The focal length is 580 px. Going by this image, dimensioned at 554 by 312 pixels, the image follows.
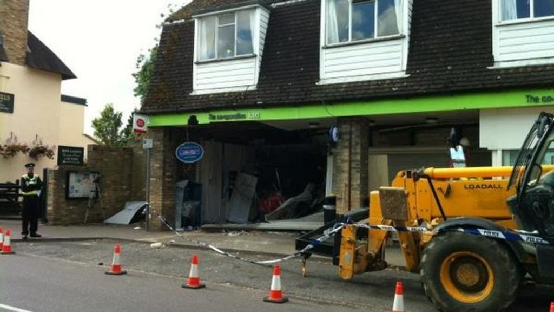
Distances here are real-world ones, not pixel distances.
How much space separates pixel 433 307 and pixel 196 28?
36.4 ft

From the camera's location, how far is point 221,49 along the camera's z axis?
1612 centimetres

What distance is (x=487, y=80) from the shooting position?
465 inches

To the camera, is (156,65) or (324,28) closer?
(324,28)

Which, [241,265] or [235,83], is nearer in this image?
[241,265]

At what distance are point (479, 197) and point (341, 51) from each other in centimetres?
672

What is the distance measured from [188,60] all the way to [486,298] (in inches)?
465

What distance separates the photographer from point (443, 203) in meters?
8.31

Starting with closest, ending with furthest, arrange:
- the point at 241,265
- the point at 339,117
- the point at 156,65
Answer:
the point at 241,265, the point at 339,117, the point at 156,65

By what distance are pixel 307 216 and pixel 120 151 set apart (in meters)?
7.47

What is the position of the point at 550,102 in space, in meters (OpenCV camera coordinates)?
(5.27, -1.03, 11.14)

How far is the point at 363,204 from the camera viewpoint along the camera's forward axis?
1373 centimetres

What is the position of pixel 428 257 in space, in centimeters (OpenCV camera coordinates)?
(198, 133, 756)

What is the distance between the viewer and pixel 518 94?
11.5m

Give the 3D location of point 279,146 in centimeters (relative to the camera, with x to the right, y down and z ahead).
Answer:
(8, -32, 1967)

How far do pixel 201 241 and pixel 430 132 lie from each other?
6.67m

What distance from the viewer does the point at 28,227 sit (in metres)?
15.7

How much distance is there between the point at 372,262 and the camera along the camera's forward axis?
8680 millimetres

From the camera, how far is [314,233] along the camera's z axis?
378 inches

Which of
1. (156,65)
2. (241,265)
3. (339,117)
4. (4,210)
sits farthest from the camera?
(4,210)

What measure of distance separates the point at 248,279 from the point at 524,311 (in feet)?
14.2

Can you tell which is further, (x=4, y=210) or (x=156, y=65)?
(x=4, y=210)

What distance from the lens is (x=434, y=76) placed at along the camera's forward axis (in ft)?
41.0
